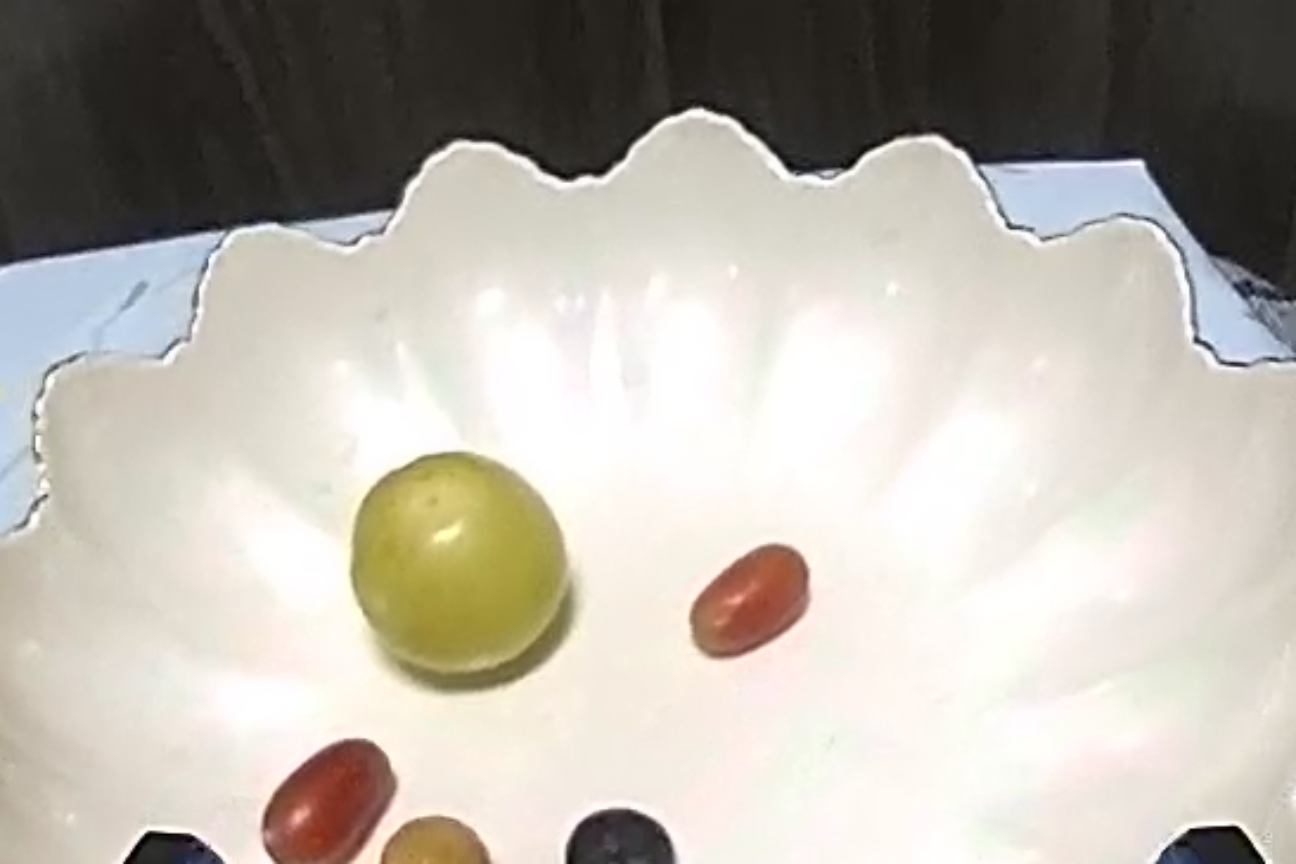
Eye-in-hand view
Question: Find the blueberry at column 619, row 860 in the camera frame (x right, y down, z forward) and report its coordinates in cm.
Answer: (-1.3, 7.7, 27.1)

